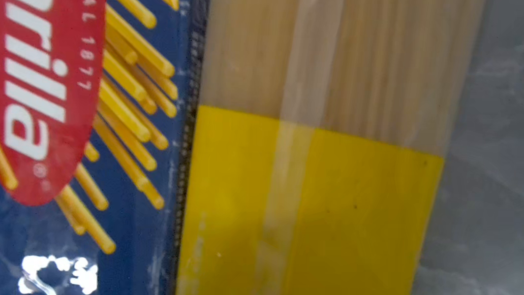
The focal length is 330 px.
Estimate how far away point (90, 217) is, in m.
0.087
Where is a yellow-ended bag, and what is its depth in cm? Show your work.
Location: (301, 215)
Edges: (188, 184), (429, 218)
Apparent span = √((429 - 188)² + (218 - 184)²) = 243 px
Physical span ≈ 7.0 cm
Depth = focal length · physical span / apparent span = 330 · 7.0 / 243 = 9.5 cm
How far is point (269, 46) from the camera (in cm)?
8.3
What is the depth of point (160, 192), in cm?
9.0
